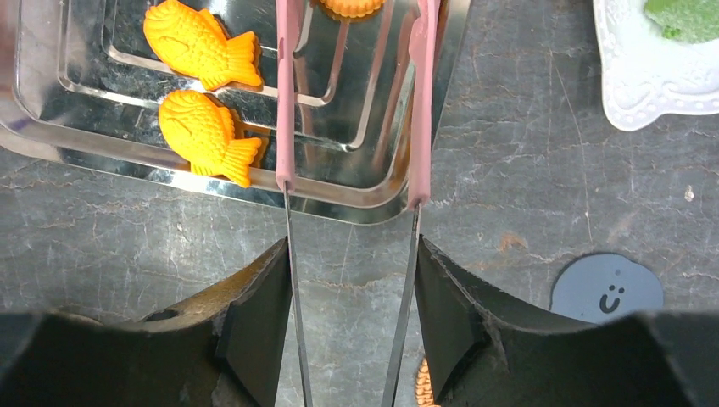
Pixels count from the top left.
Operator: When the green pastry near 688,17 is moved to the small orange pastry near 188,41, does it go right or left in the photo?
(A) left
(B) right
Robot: (A) left
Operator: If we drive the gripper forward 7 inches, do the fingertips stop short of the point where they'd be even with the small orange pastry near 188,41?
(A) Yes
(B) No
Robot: (B) No
